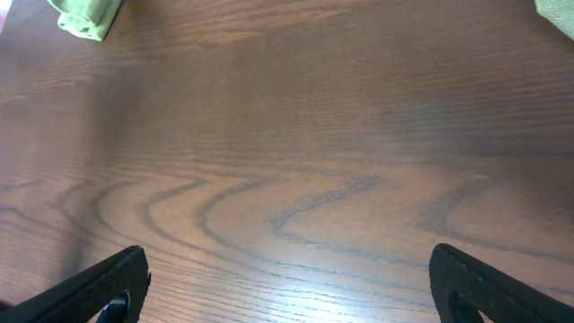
Depth-wise, point (372, 104) or point (117, 199): which comes first?

point (372, 104)

Based on this photo, what's the distance between point (114, 275) and point (29, 221)?

about 59.3 cm

Now determine: point (29, 221) or point (524, 17), which is farther from the camera?

point (29, 221)

If I'm looking through this camera, how far away is point (114, 275)?

about 7.8 cm

What's the distance to point (256, 301) from the camera position?

about 27.8 cm

Depth estimate for point (126, 292), please.

about 8.3 cm

How far is point (524, 17) located from point (372, 104)?

about 13.0 cm

